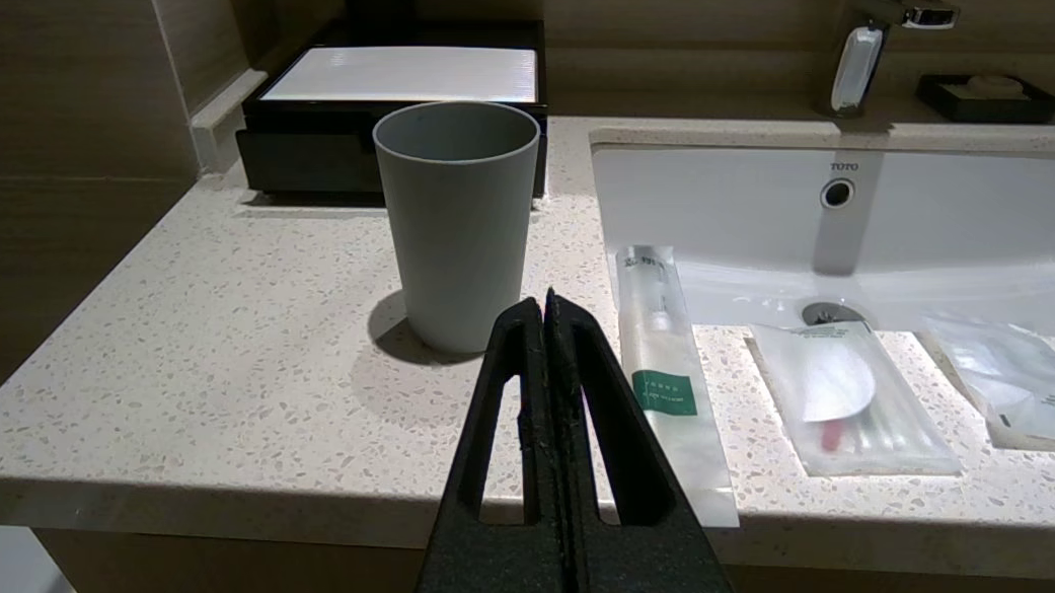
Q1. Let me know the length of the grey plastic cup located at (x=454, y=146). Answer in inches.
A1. 5.0 inches

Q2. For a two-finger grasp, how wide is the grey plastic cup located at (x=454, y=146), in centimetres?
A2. 6.6 centimetres

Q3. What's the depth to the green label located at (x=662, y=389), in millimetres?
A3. 314 millimetres

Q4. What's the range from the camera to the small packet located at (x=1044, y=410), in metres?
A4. 0.307 metres

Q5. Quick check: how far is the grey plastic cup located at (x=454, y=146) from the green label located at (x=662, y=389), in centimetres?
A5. 16.3 centimetres

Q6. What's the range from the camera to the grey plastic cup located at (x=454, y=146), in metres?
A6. 0.343 metres

